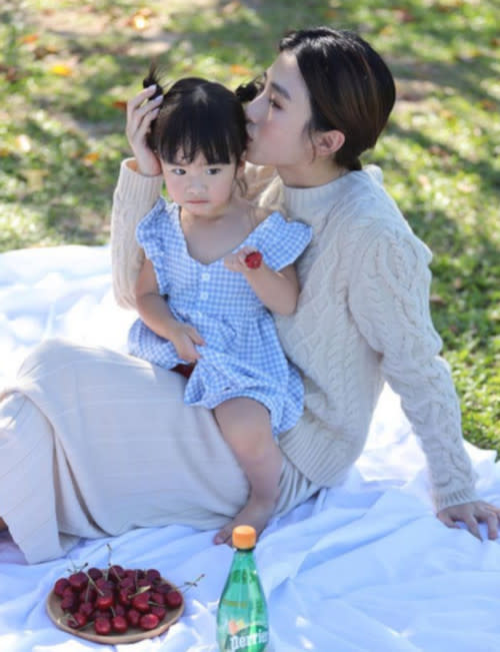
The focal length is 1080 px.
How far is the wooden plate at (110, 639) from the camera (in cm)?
287.7
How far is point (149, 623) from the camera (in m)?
2.879
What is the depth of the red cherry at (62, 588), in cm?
297.3
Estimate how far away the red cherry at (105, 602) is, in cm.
288.4
